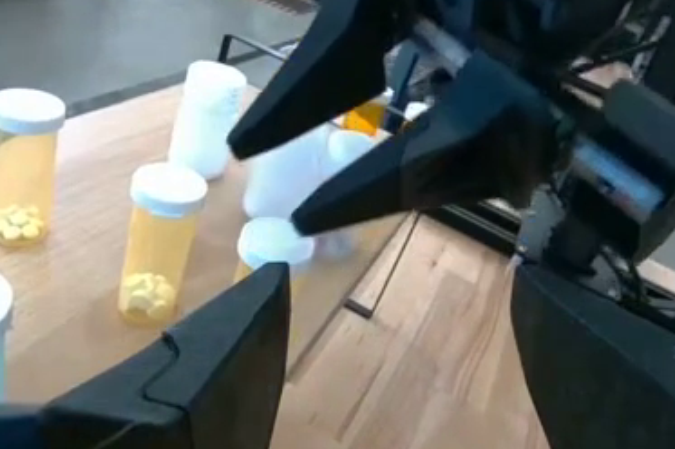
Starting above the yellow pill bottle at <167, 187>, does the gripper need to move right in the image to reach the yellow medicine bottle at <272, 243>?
yes
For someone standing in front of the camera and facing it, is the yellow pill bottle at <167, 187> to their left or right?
right
